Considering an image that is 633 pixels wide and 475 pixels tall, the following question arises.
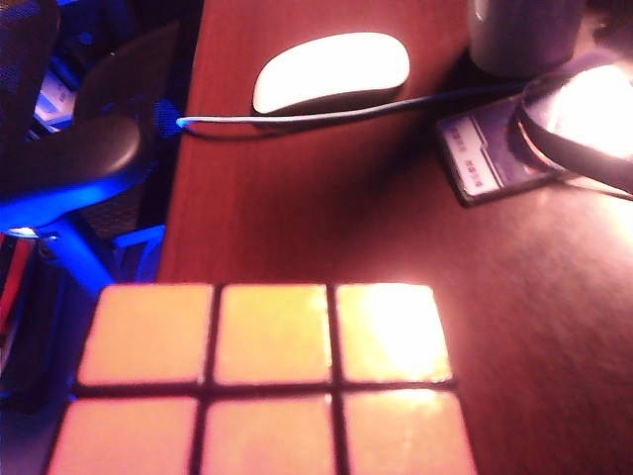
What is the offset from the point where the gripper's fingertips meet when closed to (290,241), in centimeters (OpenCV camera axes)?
(-1.0, -3.4, 17.3)

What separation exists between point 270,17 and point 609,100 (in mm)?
284

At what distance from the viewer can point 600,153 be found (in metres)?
0.24

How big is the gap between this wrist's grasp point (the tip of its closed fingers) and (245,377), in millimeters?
32

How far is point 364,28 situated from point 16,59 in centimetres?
75.3

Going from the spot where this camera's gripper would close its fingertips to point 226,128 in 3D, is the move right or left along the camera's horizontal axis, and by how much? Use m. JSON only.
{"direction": "left", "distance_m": 0.064}

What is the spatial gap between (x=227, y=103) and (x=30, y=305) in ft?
3.98

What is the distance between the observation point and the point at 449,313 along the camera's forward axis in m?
0.22

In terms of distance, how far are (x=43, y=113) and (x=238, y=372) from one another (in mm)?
1444

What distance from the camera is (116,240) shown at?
0.68m

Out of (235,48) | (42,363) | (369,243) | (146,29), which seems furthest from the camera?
(42,363)

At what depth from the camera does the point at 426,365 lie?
7.3 centimetres

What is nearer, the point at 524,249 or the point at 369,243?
the point at 524,249

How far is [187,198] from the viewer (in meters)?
0.31

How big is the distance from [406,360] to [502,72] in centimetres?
26.6

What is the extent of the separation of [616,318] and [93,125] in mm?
509

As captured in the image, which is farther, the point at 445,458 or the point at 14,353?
the point at 14,353

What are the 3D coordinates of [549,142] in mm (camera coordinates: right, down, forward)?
(124, -51, 247)

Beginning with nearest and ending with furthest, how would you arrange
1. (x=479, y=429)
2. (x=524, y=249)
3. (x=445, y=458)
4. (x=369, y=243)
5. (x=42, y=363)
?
(x=445, y=458)
(x=479, y=429)
(x=524, y=249)
(x=369, y=243)
(x=42, y=363)

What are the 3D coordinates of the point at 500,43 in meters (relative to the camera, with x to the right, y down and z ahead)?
(0.107, -0.116, 0.271)

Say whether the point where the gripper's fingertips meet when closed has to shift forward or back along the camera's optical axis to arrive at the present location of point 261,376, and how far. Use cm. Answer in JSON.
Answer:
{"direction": "back", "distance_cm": 2.7}

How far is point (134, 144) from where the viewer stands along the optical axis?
0.47 meters

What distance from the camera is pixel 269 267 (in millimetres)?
263

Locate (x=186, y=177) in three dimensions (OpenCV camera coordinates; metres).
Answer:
(-0.097, -0.042, 0.322)

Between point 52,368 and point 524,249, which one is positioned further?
point 52,368

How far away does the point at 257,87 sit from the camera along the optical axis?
34.3 centimetres

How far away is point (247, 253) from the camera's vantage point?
272 mm
